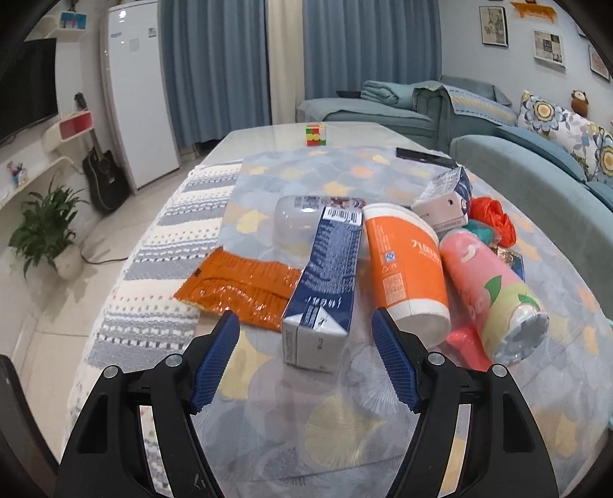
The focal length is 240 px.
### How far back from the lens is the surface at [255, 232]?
Estimated at 29.0 cm.

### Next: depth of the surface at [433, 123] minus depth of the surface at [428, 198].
The surface at [433, 123] is farther by 88.7 cm.

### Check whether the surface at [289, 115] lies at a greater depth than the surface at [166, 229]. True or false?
True.

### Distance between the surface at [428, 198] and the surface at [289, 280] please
16.8 cm

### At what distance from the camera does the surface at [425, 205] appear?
Roughly 21.9 cm from the viewpoint.

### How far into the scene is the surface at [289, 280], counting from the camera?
The camera is 21.3 cm from the surface at [289, 280].

